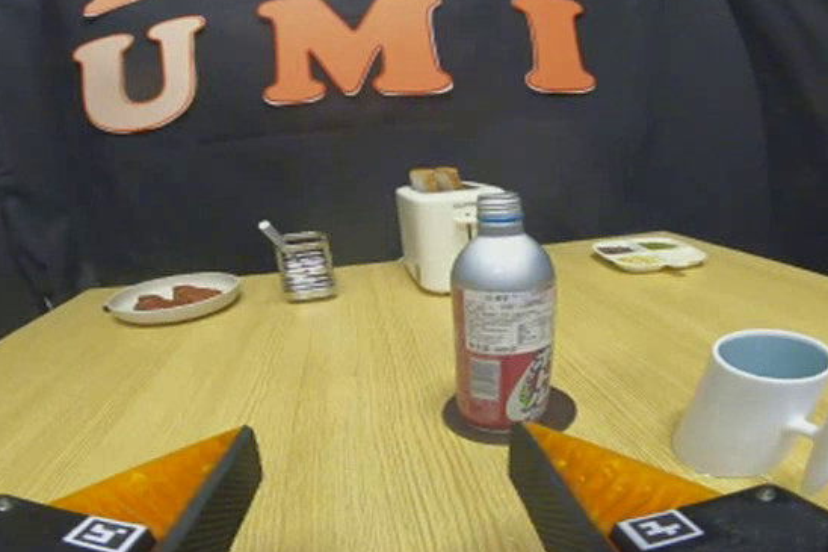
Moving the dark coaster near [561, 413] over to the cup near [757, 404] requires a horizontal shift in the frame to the right.
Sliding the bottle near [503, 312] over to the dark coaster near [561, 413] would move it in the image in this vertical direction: down.
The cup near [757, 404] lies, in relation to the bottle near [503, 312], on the right side of it in the image.
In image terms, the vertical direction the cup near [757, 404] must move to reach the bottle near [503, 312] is up.
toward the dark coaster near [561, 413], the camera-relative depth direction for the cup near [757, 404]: farther
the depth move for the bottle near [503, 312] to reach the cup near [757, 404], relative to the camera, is closer
